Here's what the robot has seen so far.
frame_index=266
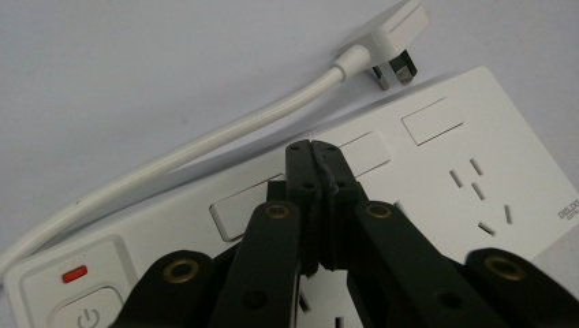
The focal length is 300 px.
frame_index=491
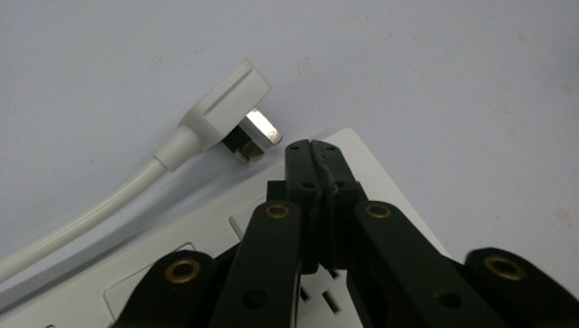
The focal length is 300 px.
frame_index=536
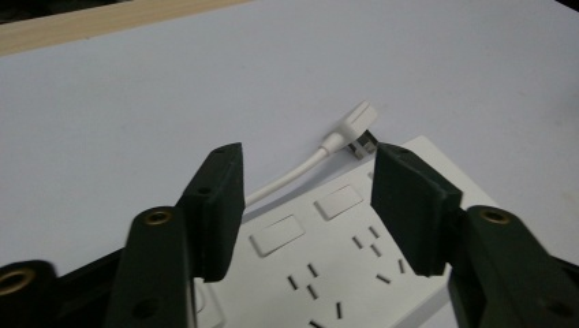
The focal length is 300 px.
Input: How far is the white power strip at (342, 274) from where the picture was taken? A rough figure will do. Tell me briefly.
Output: 160 millimeters.
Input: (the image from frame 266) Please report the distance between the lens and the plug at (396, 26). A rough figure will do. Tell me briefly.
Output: Around 131 millimeters.
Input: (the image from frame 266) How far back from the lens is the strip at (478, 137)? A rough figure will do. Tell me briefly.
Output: Around 132 millimeters.
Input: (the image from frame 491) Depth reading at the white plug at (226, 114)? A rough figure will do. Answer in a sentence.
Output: The white plug at (226, 114) sits about 110 millimeters away.
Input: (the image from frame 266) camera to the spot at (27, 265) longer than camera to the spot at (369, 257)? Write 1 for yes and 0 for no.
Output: 1
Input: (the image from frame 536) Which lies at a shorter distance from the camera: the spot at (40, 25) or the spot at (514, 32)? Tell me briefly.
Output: Looks like the spot at (40, 25).
